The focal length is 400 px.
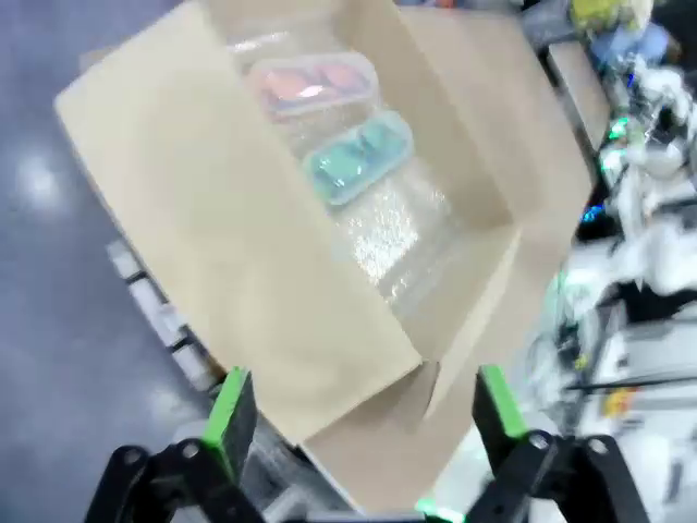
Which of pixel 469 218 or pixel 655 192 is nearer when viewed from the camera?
pixel 469 218

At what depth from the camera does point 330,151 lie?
414 mm

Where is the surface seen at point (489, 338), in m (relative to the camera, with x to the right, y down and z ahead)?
(0.210, 0.105, 0.554)

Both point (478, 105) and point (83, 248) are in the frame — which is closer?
point (83, 248)

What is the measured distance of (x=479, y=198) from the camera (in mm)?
515

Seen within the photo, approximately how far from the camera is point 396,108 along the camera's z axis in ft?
1.622

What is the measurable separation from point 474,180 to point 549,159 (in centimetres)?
48.5

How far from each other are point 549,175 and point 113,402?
0.997 m

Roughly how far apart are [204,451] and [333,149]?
0.371 metres

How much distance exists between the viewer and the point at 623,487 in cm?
6.8

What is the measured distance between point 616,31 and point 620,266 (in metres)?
2.413

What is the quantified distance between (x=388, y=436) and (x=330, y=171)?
0.964ft

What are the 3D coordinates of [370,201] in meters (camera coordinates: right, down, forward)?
(0.026, -0.076, 0.446)

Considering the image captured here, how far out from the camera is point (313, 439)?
354 mm

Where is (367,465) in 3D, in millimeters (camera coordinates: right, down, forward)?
(21, 212, 388)

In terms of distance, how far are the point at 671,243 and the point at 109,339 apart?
135.1cm

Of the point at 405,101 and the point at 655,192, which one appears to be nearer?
the point at 405,101

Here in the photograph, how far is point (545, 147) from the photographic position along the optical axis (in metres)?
0.836

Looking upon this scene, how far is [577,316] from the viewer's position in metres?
1.076

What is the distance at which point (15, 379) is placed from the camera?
17.53 inches

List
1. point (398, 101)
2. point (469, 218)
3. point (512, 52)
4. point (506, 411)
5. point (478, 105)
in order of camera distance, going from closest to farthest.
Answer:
point (506, 411) < point (398, 101) < point (469, 218) < point (478, 105) < point (512, 52)

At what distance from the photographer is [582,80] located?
192.9 centimetres

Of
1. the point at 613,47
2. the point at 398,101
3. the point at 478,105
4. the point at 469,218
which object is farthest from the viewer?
the point at 613,47
